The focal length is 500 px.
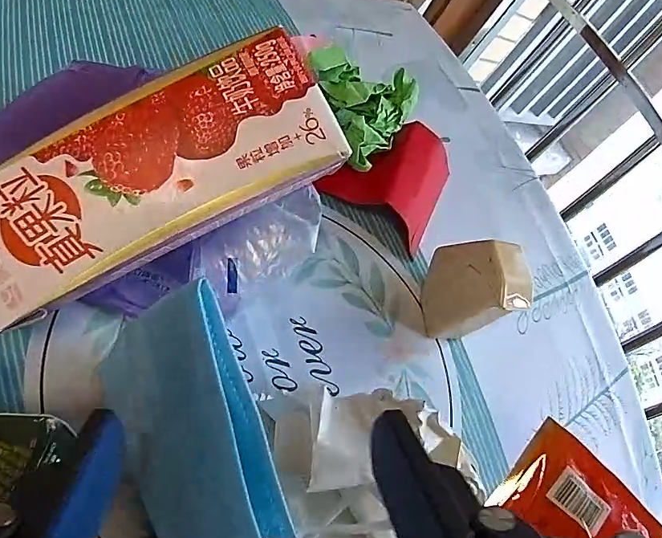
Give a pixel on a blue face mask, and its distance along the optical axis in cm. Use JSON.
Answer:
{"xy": [195, 427], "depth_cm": 12.3}

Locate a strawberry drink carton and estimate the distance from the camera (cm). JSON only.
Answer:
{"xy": [147, 178], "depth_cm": 13.7}

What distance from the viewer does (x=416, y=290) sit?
0.26 metres

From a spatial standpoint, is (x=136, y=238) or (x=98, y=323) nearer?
(x=136, y=238)

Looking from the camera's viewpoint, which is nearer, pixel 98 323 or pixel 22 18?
pixel 98 323

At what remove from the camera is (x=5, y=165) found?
0.13m

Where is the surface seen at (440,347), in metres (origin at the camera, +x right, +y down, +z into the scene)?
(0.058, 0.040, 0.253)

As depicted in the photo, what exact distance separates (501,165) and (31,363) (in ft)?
1.14

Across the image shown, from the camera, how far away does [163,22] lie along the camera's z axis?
0.28 meters

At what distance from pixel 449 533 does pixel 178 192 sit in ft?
0.38

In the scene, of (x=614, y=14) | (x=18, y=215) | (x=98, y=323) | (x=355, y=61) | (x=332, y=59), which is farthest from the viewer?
(x=614, y=14)

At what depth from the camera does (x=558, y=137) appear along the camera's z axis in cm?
72.7

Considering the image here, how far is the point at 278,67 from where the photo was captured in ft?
0.48

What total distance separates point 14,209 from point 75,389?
0.07m

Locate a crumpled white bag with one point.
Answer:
(347, 459)

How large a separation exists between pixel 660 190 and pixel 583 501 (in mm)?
625

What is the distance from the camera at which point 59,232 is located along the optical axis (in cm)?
13.2

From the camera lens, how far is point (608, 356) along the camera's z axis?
1.088 ft

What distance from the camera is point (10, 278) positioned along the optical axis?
129 mm

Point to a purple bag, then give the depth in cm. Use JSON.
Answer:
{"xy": [50, 106], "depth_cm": 13.2}

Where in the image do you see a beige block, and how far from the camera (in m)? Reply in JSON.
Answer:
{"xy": [476, 279], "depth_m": 0.225}

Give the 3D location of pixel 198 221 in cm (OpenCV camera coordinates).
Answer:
(-3.9, -1.4, 14.1)
